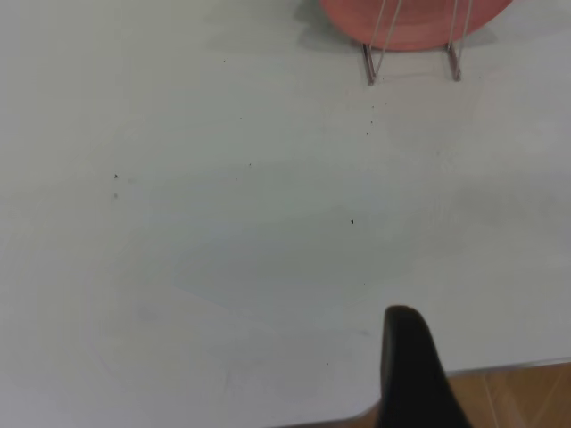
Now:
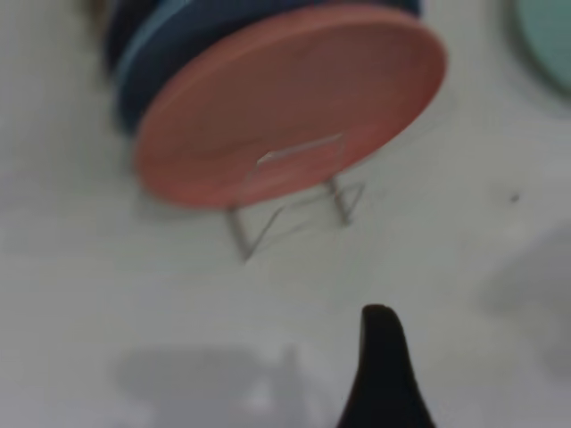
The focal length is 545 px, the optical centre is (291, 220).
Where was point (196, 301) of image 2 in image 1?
[322, 103]
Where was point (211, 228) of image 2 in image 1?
[347, 61]
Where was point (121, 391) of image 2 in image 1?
[252, 143]
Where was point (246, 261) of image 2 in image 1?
[367, 87]
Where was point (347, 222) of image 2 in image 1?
[457, 78]
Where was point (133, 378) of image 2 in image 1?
[263, 137]
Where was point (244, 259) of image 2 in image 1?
[366, 85]
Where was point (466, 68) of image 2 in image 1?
out of view
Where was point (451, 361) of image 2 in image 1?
[525, 194]
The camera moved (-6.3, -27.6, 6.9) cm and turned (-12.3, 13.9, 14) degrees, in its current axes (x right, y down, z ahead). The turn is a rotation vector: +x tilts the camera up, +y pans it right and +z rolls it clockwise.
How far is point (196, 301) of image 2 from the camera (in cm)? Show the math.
Same point in image 1: (322, 103)
Lens distortion: small
Without the rotation = (322, 103) rotated by (12.3, -13.9, -14) degrees = (139, -19)
Shift in y = -19 - 301 = -320 px
Pixels from centre = -19 - 220 = -239 px
Depth = (focal length · move down - pixels from centre · move ahead) / shift = (545 · (-27.6) - (-239) · 6.9) / (-320) = (-15042 - (-1649.1)) / (-320) = -13392.9 / (-320) = 41.9 cm
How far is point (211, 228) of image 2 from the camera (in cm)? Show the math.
Same point in image 1: (347, 61)
Lens distortion: small
Without the rotation = (347, 61) rotated by (12.3, -13.9, -14) degrees = (154, -72)
Shift in y = -72 - 228 = -300 px
Pixels from centre = -72 - 220 = -292 px
Depth = (focal length · move down - pixels from centre · move ahead) / shift = (545 · (-27.6) - (-292) · 6.9) / (-300) = (-15042 - (-2014.8)) / (-300) = -13027.2 / (-300) = 43.4 cm
